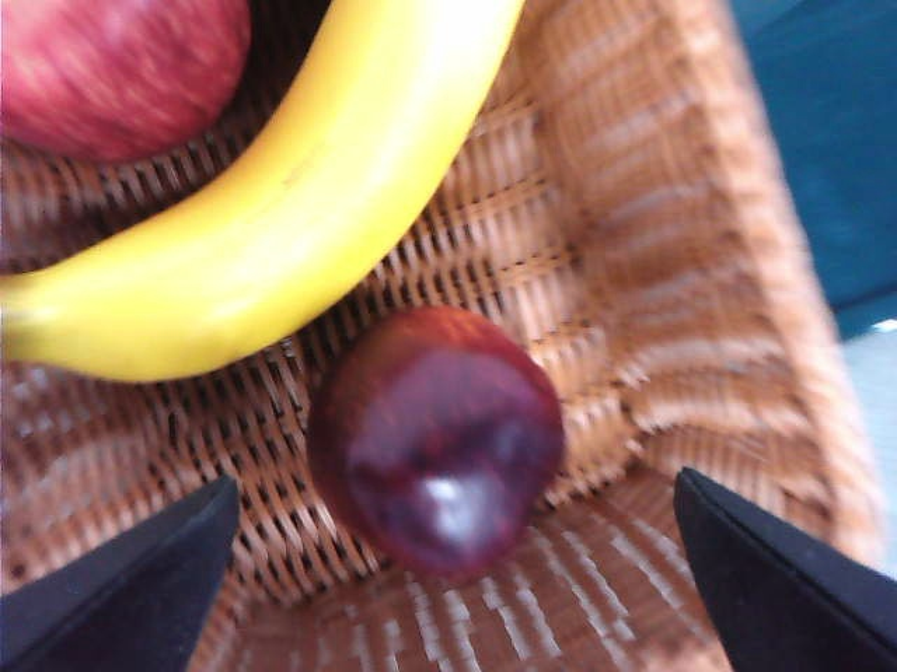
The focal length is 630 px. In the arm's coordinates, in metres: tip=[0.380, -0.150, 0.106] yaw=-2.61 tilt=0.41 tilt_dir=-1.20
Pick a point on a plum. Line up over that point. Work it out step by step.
Plum: pixel (439, 441)
Where the gripper would land: (461, 482)
Error right in the image ≈ -0.004 m
Error up in the image ≈ 0.008 m
Image right, in the arm's axes = (cos(yaw), sin(yaw)) = (cos(-2.61), sin(-2.61)) = (-0.862, -0.507)
Image up, in the arm's axes = (-sin(yaw), cos(yaw)) = (0.507, -0.862)
Move = error right × image right + error up × image up = -0.004 × (-0.862, -0.507) + 0.008 × (0.507, -0.862) = (0.008, -0.005) m
Target = tip + move = (0.380, -0.150) + (0.008, -0.005) = (0.388, -0.155) m
Distance to move = √(0.008² + (-0.005)²) = 0.009 m
Lined up before the move (within 0.02 m)? 0.009 < 0.02, so yes
